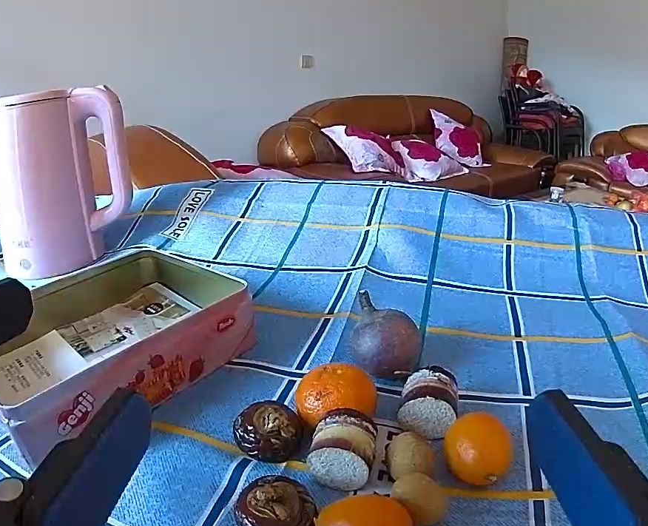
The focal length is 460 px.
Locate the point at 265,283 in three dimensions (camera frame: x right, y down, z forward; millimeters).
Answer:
(-57, 20, 437)

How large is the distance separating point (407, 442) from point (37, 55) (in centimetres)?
243.5

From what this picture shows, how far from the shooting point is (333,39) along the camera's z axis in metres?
2.83

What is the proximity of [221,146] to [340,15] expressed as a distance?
126.2 centimetres

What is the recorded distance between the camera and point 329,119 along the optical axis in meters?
2.70

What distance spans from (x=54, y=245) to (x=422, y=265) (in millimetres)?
408

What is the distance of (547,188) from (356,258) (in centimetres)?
321.4

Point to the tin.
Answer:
(123,343)

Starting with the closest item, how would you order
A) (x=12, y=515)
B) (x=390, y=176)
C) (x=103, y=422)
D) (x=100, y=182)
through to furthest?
(x=12, y=515) < (x=103, y=422) < (x=100, y=182) < (x=390, y=176)

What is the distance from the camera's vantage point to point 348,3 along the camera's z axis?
9.229ft

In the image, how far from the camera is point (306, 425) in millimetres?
241

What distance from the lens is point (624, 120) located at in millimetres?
3283

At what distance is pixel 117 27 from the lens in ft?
6.53

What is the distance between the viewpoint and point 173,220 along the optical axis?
55.5 centimetres

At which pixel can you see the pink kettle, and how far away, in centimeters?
[50, 180], 44.3 centimeters

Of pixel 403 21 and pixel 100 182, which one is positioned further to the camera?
pixel 403 21

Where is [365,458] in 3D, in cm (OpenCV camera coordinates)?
(1.9, 9.2, 20.1)

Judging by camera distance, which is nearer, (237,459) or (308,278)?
(237,459)

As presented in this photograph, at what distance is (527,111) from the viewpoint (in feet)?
11.61
